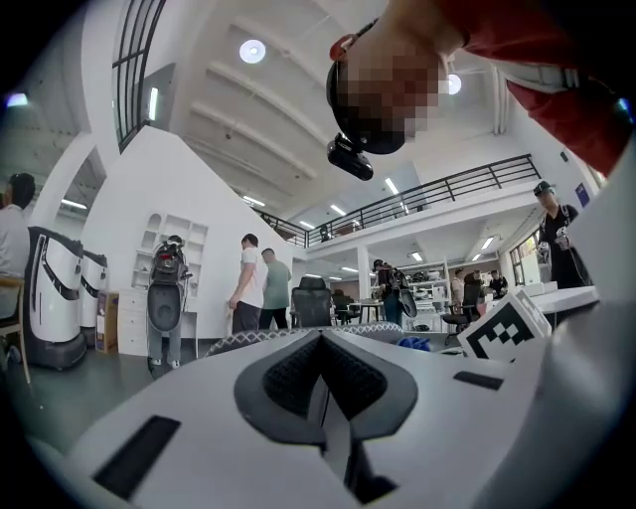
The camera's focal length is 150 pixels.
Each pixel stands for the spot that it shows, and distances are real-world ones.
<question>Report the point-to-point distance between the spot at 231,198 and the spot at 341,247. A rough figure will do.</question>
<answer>3.2 meters</answer>
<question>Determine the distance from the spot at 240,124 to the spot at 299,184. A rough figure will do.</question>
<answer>3.1 meters</answer>
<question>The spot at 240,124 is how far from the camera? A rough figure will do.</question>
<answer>3.4 meters</answer>
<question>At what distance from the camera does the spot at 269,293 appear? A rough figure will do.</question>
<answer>2.2 meters</answer>
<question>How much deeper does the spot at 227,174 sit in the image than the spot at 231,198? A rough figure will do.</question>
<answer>2.6 meters</answer>
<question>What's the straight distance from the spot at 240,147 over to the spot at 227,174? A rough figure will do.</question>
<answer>1.5 meters</answer>
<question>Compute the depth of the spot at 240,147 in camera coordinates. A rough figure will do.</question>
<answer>4.1 meters</answer>
